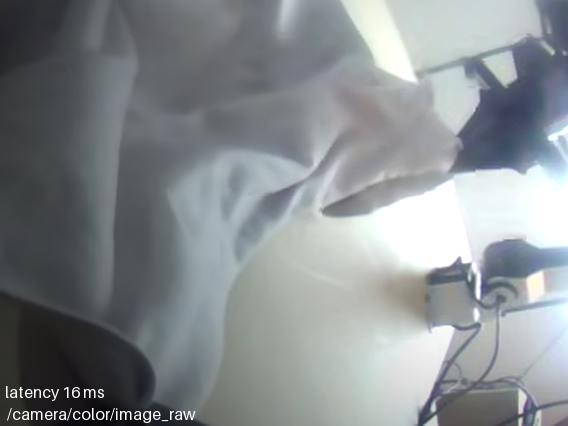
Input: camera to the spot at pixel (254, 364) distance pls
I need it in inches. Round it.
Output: 14 inches.
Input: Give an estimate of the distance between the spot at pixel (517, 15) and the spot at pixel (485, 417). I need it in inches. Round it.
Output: 49 inches.
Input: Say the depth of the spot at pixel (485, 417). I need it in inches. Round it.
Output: 41 inches.
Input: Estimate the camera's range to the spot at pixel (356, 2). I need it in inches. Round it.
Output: 29 inches.
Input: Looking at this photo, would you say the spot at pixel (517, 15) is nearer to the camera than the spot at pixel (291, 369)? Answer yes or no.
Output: No.
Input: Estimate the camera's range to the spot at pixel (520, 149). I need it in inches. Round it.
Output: 19 inches.
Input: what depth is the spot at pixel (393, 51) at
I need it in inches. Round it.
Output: 32 inches.
